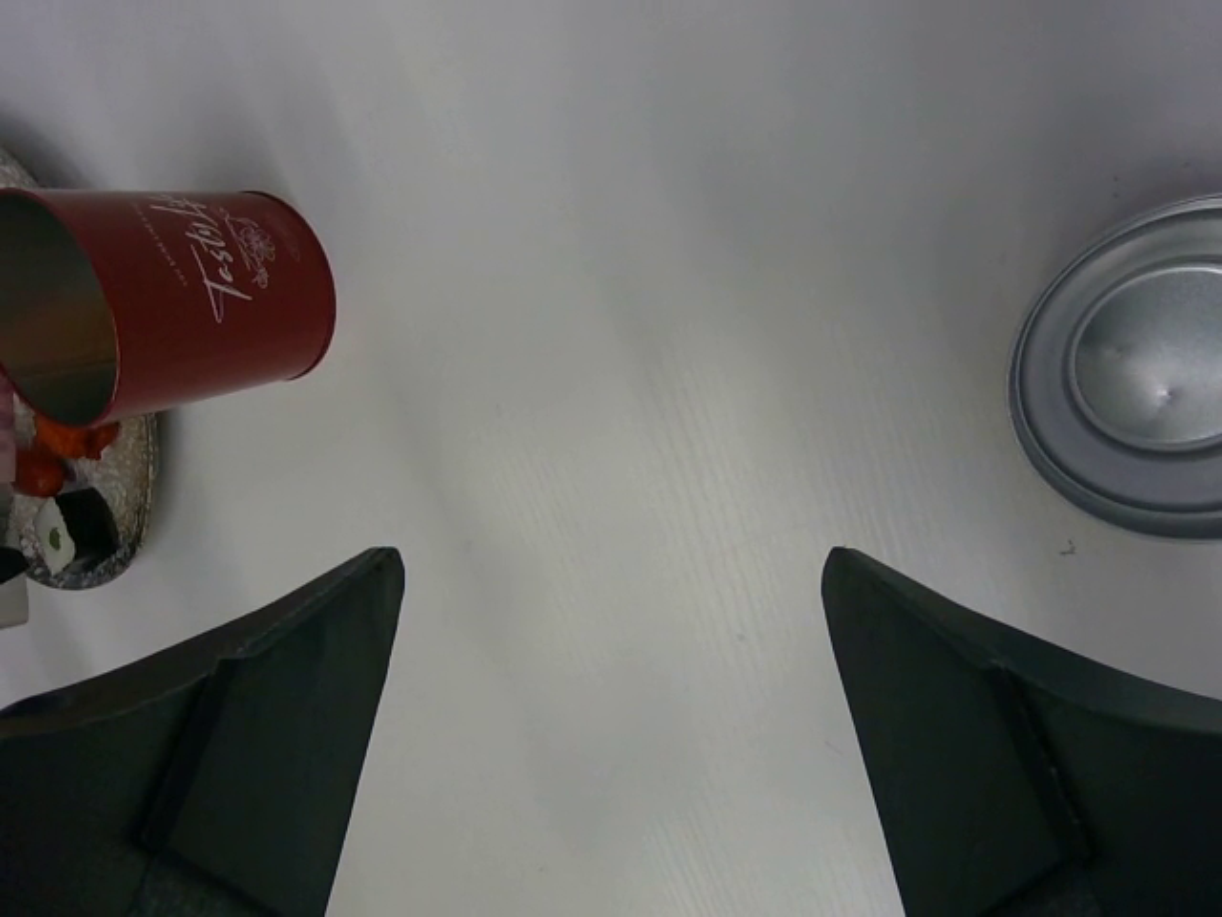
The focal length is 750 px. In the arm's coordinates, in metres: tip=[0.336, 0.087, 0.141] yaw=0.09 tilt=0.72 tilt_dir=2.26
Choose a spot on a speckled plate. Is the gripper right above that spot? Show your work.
Speckled plate: pixel (125, 476)
Spot straight below the gripper: (778, 424)
Gap right in the picture ≈ -0.370 m
Gap up in the picture ≈ -0.064 m
Picture right, in the arm's axes = (cos(yaw), sin(yaw)) = (cos(0.09), sin(0.09)) = (0.996, 0.090)
Picture up, in the arm's axes = (-sin(yaw), cos(yaw)) = (-0.090, 0.996)
Move = gap right × picture right + gap up × picture up = -0.370 × (0.996, 0.090) + (-0.064) × (-0.090, 0.996) = (-0.363, -0.097) m
Target = tip + move = (0.336, 0.087) + (-0.363, -0.097) = (-0.027, -0.010) m
Distance to move = √((-0.363)² + (-0.097)²) = 0.376 m
Lined up (within 0.02 m)? 0.376 ≥ 0.02, so no
